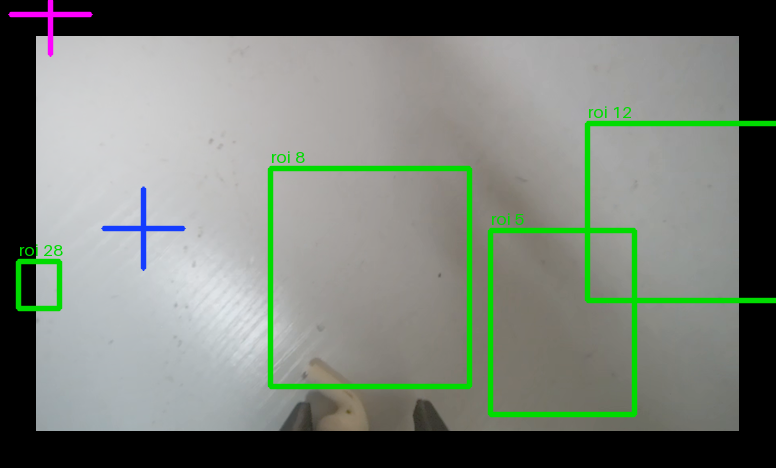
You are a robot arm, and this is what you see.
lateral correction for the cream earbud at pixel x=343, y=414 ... Left 0.007m.
